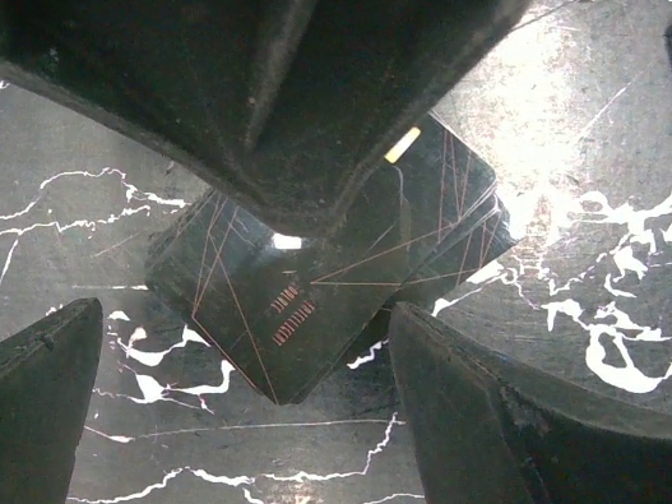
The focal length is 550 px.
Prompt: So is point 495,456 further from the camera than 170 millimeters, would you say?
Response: nope

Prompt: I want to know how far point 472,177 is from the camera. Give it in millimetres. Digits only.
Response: 148

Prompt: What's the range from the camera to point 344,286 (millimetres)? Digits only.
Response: 150

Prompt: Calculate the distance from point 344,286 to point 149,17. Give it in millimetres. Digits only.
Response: 94

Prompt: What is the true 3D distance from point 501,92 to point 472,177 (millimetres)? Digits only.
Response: 28

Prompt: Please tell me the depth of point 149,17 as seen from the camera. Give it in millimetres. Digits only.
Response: 71

